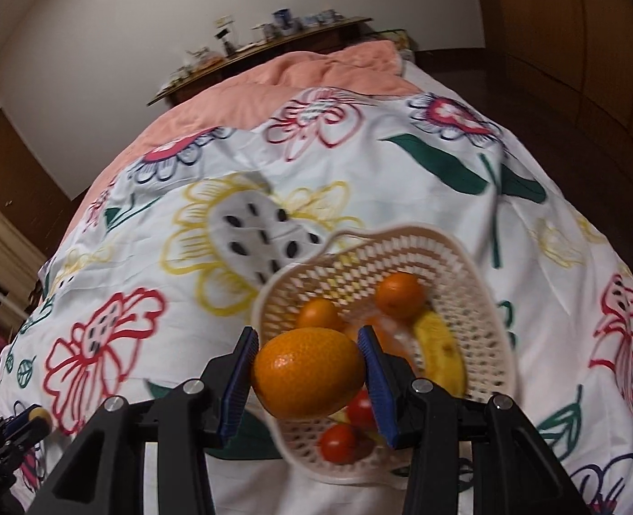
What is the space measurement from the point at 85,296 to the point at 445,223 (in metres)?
0.420

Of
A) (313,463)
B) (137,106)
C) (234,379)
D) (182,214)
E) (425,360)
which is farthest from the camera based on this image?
(137,106)

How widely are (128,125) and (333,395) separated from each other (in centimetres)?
342.8

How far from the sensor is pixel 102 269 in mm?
263

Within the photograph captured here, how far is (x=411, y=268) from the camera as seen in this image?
0.721 feet

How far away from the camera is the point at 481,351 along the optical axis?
170mm

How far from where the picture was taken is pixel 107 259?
268 millimetres

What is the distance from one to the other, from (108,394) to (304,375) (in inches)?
7.29

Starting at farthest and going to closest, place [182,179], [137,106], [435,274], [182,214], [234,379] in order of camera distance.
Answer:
[137,106], [182,179], [182,214], [435,274], [234,379]

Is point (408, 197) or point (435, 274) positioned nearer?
point (435, 274)

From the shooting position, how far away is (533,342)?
16.4 cm

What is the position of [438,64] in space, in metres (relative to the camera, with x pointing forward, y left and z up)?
(2.249, -1.322, 2.064)

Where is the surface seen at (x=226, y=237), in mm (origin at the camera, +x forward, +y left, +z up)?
(256, 85, 20)

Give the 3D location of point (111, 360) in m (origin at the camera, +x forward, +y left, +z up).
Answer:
(0.180, 0.175, -0.088)

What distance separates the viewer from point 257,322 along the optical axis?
200 mm

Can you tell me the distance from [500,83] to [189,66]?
2885 millimetres

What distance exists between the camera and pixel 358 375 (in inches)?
3.88

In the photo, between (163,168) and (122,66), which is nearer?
(163,168)

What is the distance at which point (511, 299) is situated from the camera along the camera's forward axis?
0.191 meters

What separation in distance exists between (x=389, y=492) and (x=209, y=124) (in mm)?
872

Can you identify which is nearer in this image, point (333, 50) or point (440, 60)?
point (333, 50)

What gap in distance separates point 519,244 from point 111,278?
43.7 centimetres

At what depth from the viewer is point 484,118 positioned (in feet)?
1.607
